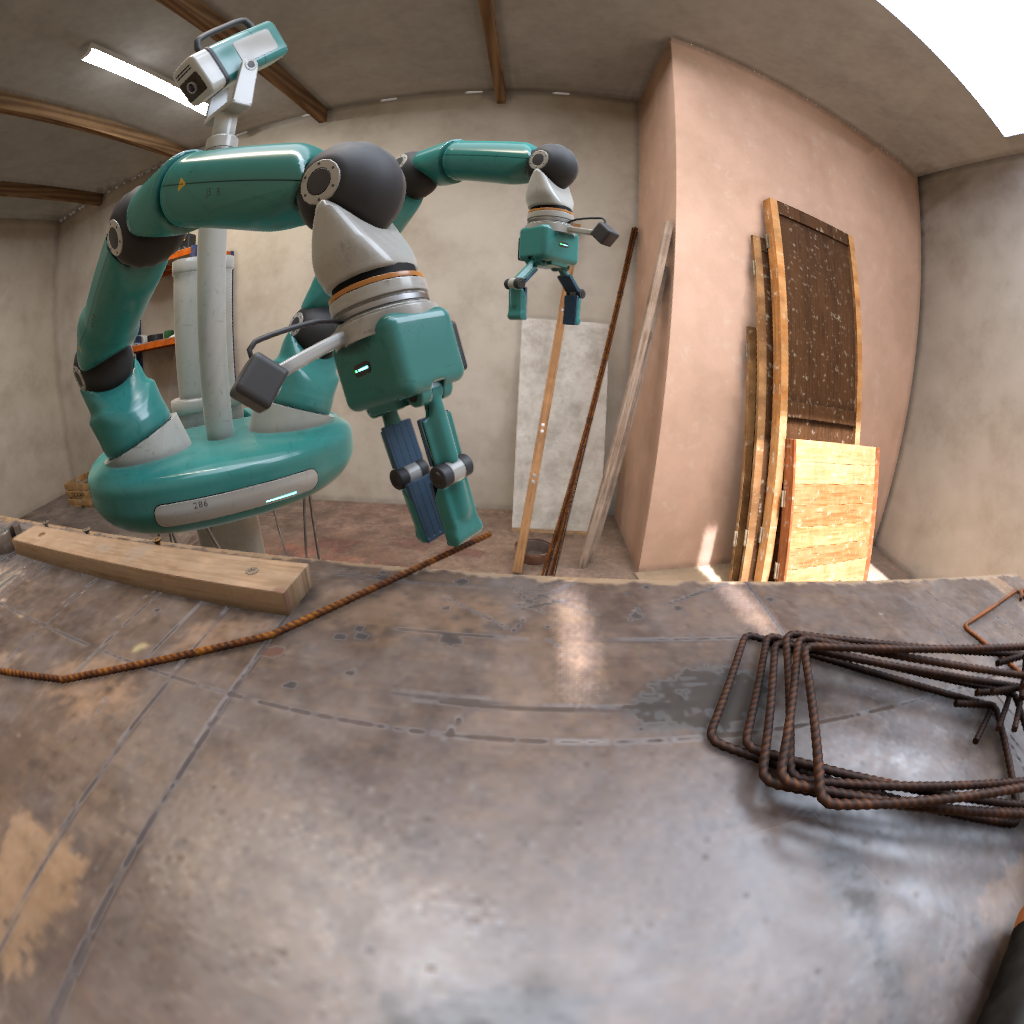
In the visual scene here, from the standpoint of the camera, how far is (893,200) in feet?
4.857

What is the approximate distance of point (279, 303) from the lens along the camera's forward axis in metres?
2.295

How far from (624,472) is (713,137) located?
6.007 feet

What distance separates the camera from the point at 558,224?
0.494 m

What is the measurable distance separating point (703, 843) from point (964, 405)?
2945 mm

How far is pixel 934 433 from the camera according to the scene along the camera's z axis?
1.808 meters

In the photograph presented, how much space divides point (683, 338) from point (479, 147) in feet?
4.552

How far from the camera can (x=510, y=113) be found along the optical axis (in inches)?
71.92

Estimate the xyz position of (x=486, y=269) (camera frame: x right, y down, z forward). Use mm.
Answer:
(-140, -1335, 2213)

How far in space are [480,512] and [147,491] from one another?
2.225 metres

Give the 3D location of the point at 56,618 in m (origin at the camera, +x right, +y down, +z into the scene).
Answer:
(-0.299, 0.070, 0.178)

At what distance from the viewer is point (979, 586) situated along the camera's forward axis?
0.827 ft

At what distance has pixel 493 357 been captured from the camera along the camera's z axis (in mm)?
2403

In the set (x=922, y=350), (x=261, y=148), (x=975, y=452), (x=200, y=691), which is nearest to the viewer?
(x=200, y=691)

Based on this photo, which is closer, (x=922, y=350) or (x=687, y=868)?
(x=687, y=868)

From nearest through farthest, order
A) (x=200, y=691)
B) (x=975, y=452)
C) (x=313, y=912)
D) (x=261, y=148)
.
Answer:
1. (x=313, y=912)
2. (x=200, y=691)
3. (x=261, y=148)
4. (x=975, y=452)

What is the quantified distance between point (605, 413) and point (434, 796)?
2.367m

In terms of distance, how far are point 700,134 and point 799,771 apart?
218.3 cm

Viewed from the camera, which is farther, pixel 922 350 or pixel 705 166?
pixel 922 350

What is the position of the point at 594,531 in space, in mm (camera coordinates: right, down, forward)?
(377, 89, 2017)

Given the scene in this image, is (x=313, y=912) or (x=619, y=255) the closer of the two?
(x=313, y=912)

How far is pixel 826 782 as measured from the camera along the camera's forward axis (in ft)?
0.378

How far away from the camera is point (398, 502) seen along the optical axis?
9.065ft
